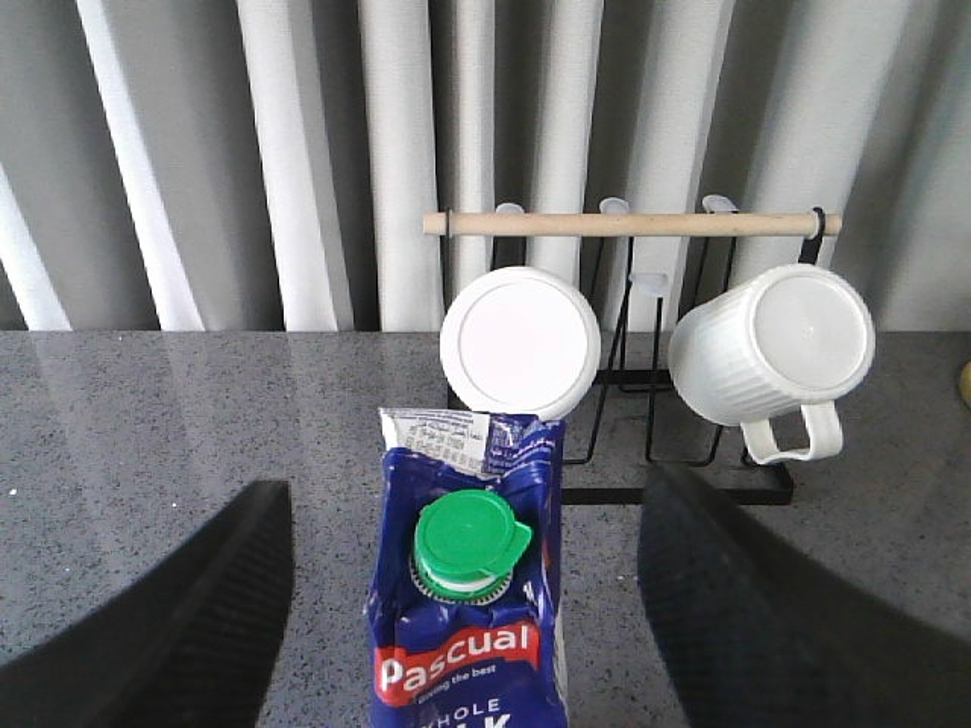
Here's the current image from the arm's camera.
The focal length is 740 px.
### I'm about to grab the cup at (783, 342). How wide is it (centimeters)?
about 10.9 cm

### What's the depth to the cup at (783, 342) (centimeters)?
about 39.1 cm

